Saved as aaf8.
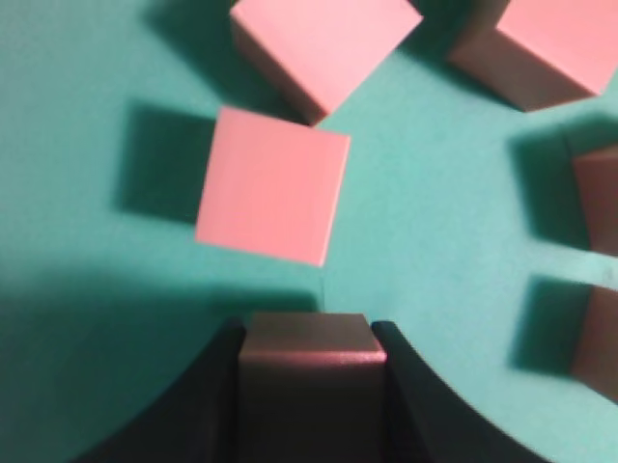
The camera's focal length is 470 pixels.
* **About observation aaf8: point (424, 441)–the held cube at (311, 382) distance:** 2.7 cm
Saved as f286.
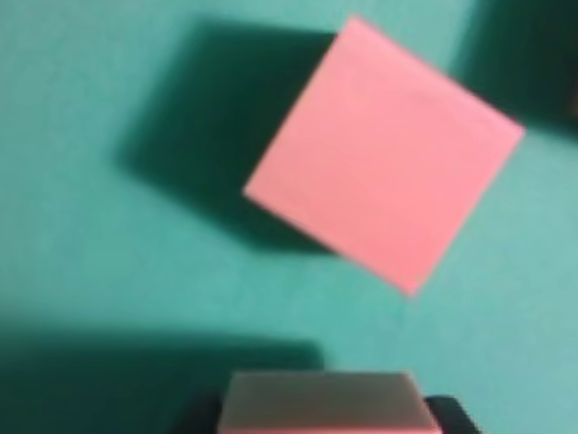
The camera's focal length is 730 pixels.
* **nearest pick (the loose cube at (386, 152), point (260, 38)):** the loose cube at (386, 152)
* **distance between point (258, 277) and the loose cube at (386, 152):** 4.4 cm
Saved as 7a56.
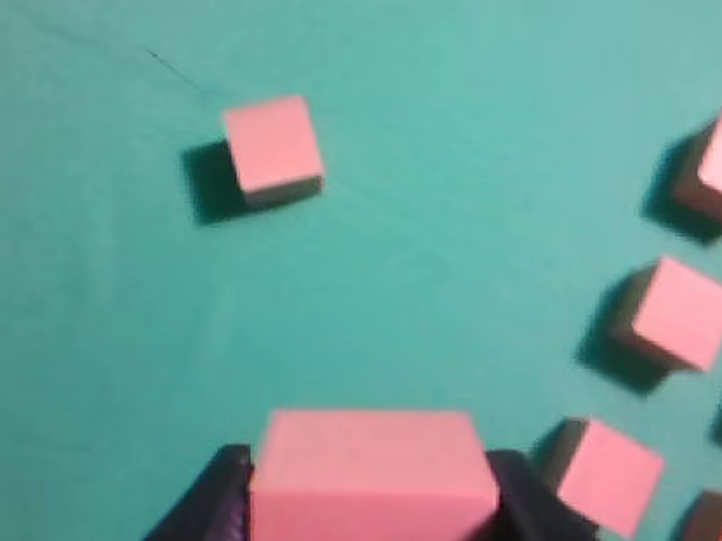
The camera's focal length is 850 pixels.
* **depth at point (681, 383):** 33.3 cm
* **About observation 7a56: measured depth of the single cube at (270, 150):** 31.0 cm
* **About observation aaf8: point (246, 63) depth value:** 13.0 cm
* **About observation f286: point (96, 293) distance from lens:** 14.2 cm
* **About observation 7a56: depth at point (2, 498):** 31.3 cm
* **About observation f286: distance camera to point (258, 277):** 14.2 cm
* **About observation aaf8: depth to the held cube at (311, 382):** 9.6 cm
